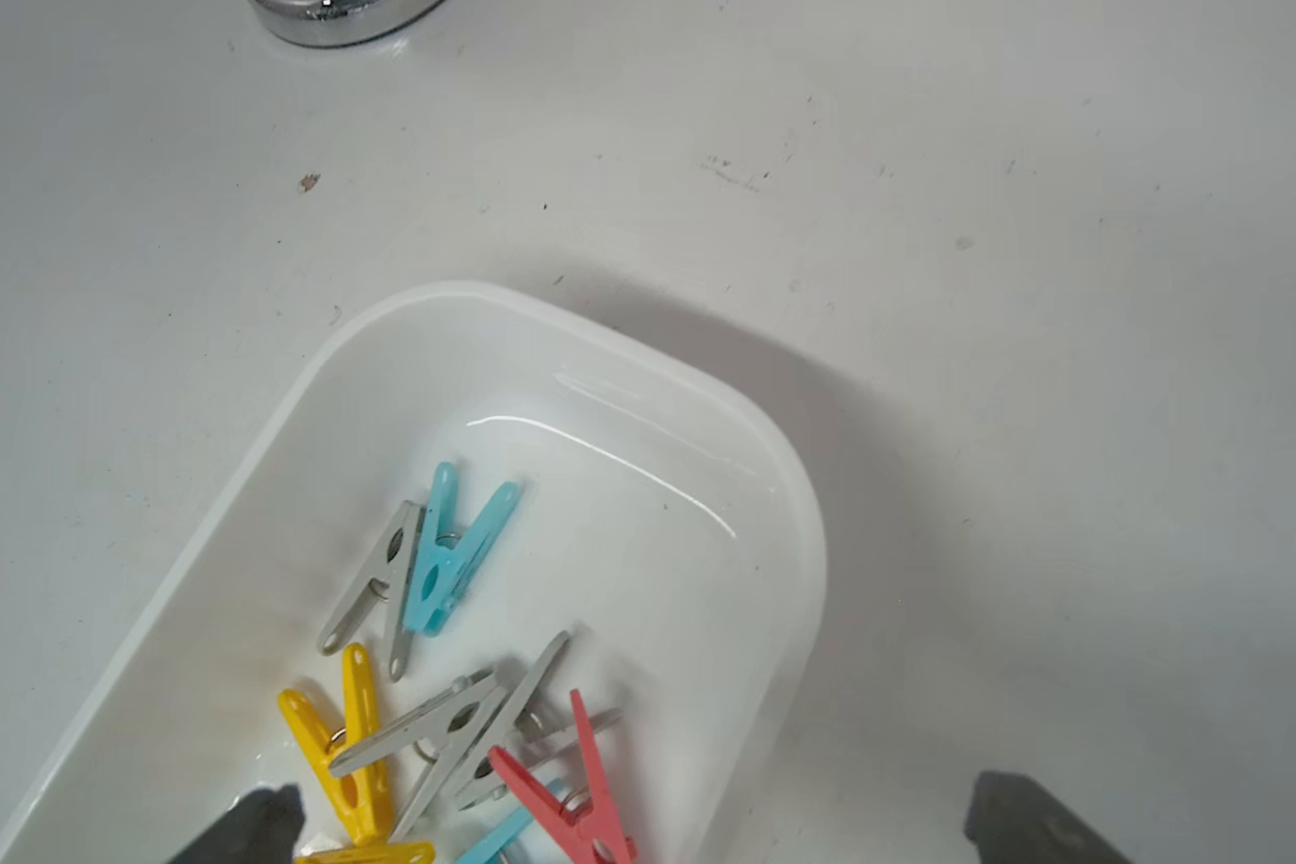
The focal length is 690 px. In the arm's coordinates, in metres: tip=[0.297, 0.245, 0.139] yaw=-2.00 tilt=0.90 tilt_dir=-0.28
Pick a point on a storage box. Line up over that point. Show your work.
Storage box: pixel (674, 517)
Spot straight below the gripper: (668, 773)
Offset right in the picture ~ 0.006 m
Offset up in the picture ~ 0.072 m
Picture right, in the arm's axes = (cos(yaw), sin(yaw)) = (cos(-2.00), sin(-2.00)) = (-0.416, -0.909)
Picture up, in the arm's axes = (-sin(yaw), cos(yaw)) = (0.909, -0.416)
Move = offset right * picture right + offset up * picture up = 0.006 * (-0.416, -0.909) + 0.072 * (0.909, -0.416) = (0.063, -0.035) m
New position = tip + move = (0.297, 0.245) + (0.063, -0.035) = (0.360, 0.210) m
Distance to move = sqrt(0.063**2 + (-0.035)**2) = 0.072 m
Already lined up (within 0.02 m)? 0.072 >= 0.02, so no
